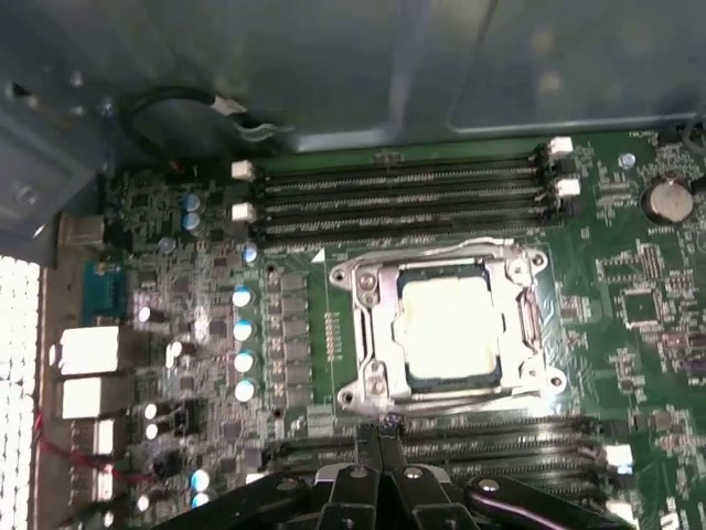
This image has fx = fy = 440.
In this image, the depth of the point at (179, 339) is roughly 8.0in.
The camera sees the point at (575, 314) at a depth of 8.1in.
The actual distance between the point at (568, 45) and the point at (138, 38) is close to 5.8in.
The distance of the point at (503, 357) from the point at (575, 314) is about 1.7in.
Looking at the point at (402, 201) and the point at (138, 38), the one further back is the point at (402, 201).
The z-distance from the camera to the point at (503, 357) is 7.7in.
